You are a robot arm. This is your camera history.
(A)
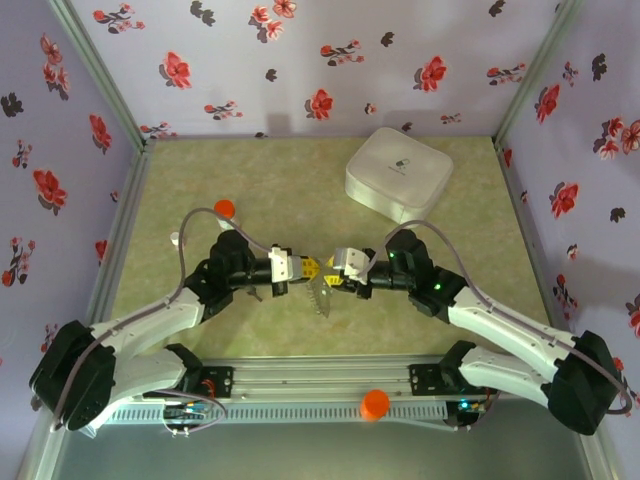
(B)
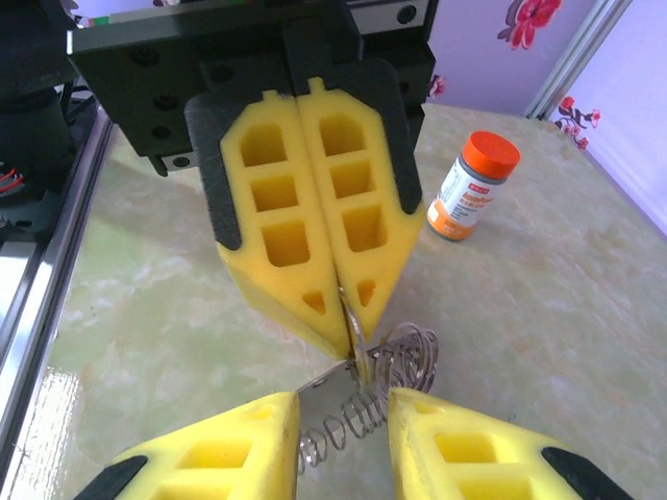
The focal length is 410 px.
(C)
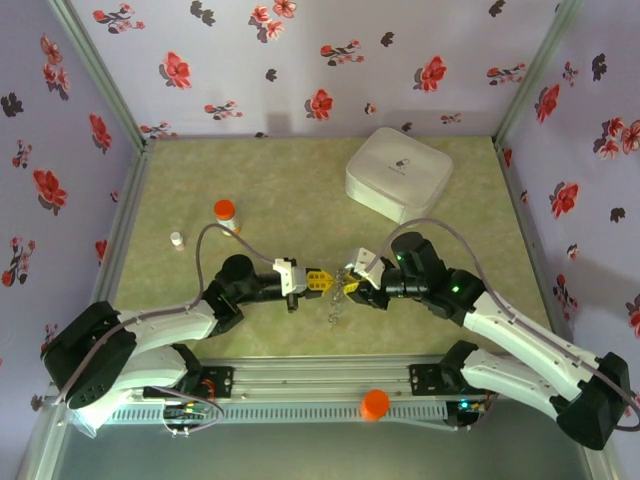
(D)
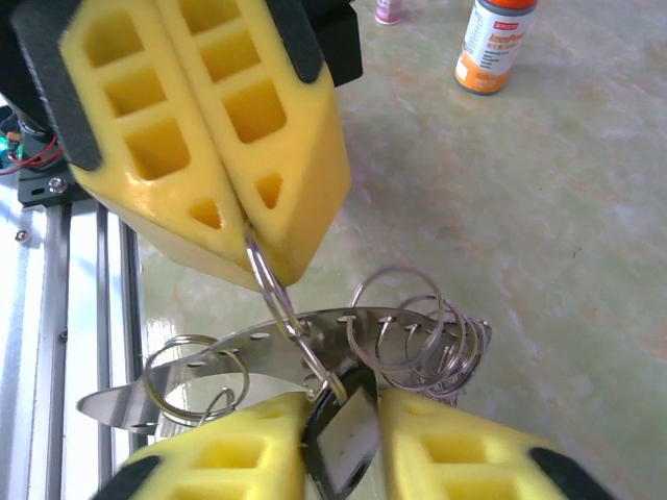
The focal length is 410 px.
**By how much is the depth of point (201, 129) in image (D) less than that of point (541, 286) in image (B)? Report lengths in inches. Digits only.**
14.1

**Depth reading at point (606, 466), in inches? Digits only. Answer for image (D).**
9.6

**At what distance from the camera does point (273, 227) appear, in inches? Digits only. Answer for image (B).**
3.7

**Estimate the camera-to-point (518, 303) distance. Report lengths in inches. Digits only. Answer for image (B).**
16.1

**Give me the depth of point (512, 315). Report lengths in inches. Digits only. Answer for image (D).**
11.6

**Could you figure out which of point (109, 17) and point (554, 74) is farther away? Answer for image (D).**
point (554, 74)

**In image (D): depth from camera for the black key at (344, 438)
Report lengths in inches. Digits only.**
3.3

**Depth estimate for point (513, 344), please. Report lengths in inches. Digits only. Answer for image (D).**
11.2

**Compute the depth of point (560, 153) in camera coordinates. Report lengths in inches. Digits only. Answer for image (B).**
26.1

